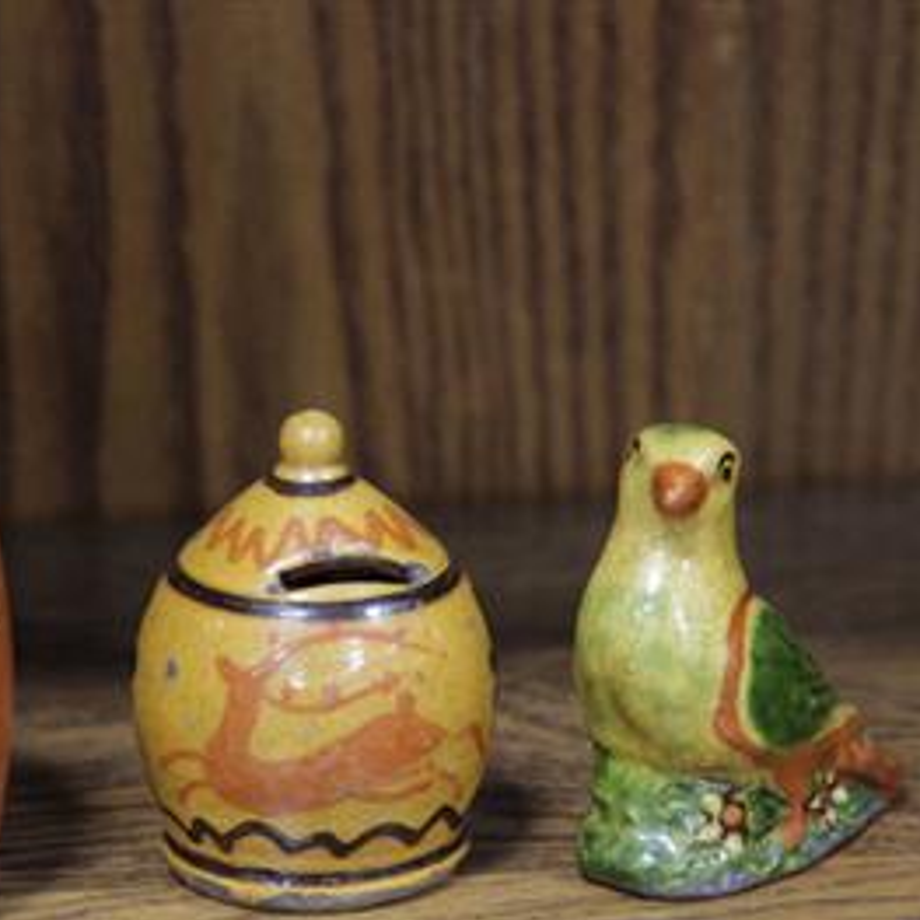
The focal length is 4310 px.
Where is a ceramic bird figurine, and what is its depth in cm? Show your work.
Pixel: (704, 697)
Endpoints: (645, 432), (750, 886)
Span in pixels = sqrt((750 - 645)**2 + (886 - 432)**2) = 466 px
True span ~ 9.6 cm
Distance from the camera = focal length * true span / span in pixels = 4310 * 9.6 / 466 = 88.8 cm
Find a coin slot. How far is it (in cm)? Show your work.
Pixel: (348, 575)
Endpoints: (274, 575), (425, 571)
Span in pixels = sqrt((425 - 274)**2 + (575 - 571)**2) = 151 px
True span ~ 3.1 cm
Distance from the camera = focal length * true span / span in pixels = 4310 * 3.1 / 151 = 88.5 cm
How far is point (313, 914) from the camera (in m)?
0.89
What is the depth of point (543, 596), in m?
1.07
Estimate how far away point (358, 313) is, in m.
1.13
